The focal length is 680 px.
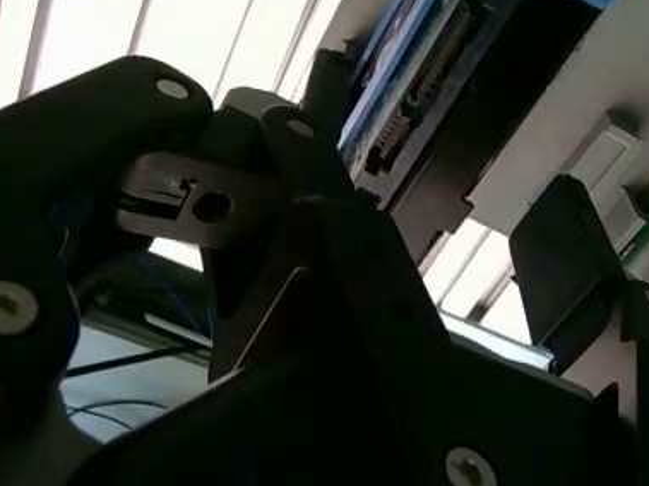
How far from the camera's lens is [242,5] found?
0.902ft

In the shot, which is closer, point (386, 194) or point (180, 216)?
point (180, 216)

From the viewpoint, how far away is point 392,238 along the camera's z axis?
9.1 centimetres

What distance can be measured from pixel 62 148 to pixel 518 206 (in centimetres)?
24.5

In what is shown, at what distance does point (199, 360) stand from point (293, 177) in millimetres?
1346

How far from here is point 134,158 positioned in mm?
96

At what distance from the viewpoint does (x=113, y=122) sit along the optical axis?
9.4 centimetres

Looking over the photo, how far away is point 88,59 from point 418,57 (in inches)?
8.27

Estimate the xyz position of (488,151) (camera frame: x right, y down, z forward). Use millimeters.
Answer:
(32, -18, 129)

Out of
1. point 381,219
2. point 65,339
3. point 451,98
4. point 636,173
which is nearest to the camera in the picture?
point 65,339

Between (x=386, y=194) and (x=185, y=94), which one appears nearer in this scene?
(x=185, y=94)

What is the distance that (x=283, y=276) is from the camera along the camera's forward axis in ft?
0.312

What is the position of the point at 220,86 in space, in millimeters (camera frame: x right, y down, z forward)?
(-45, -69, 298)

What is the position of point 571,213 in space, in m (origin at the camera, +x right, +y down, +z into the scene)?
(0.052, -0.006, 0.138)

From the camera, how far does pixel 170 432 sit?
67mm

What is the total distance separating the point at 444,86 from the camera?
0.123m

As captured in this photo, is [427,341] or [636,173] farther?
[636,173]

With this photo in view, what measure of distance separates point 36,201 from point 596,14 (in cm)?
9.1

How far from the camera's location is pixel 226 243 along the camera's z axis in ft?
0.358

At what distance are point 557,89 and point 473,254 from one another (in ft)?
0.313

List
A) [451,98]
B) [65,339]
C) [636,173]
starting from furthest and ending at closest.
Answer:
[636,173]
[451,98]
[65,339]

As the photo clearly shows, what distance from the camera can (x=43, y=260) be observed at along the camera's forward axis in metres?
0.073

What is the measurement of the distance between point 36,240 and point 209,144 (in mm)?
37
